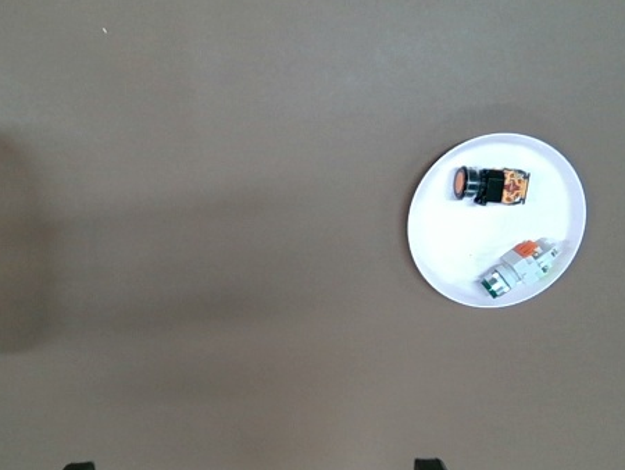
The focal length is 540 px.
Calculate the distance from the spot at (340, 156) to the switch at pixel (485, 185). Report lengths in centimetres.
15.1

how far is it the spot at (29, 299) to the spot at (42, 74)
Report lengths in centimetres.
24.8

How much distance separates the camera from the switch at pixel (485, 185) (centimetres)?
55.9

Find the distance between the spot at (42, 74) and the camera. Report lengths in centimetres.
55.2

For this image, determine the depth of the spot at (340, 156). Report lengths in centimetres.
57.4

How far into the scene is the spot at (488, 141), counting from the camera (centimetres)?
56.6

What's the depth of the spot at (29, 299) in this frame (centimetres)?
59.8

